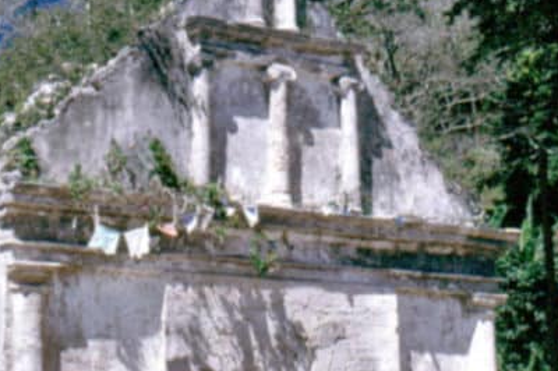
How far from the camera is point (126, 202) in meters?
11.1

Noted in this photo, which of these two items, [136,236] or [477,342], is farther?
[477,342]

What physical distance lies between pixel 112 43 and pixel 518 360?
32.1 feet

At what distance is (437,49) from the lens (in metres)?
25.8

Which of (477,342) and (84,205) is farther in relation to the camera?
(477,342)

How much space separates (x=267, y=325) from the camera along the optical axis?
39.5 feet

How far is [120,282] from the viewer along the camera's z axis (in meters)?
11.1

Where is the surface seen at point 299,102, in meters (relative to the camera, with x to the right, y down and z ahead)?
(0.22, -0.94, 13.10)

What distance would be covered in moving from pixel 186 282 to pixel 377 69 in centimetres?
1440

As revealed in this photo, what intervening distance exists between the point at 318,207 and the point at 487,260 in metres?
2.33

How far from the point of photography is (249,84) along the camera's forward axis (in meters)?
12.7

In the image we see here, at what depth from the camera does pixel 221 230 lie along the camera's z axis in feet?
38.3

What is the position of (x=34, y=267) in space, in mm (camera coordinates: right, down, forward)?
(-2236, 752, 10387)

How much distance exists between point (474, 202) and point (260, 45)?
348 cm

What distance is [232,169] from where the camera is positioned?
1243 centimetres

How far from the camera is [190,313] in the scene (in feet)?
37.6

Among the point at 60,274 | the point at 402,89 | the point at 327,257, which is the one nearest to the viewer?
the point at 60,274

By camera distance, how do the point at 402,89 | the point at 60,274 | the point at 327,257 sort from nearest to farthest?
the point at 60,274
the point at 327,257
the point at 402,89

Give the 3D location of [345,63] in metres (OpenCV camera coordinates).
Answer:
(0.75, -1.41, 13.46)

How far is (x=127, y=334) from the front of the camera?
1105 cm

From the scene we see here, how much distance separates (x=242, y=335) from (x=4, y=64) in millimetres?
14474

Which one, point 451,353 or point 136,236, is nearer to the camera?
point 136,236

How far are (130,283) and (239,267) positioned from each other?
1.26 m
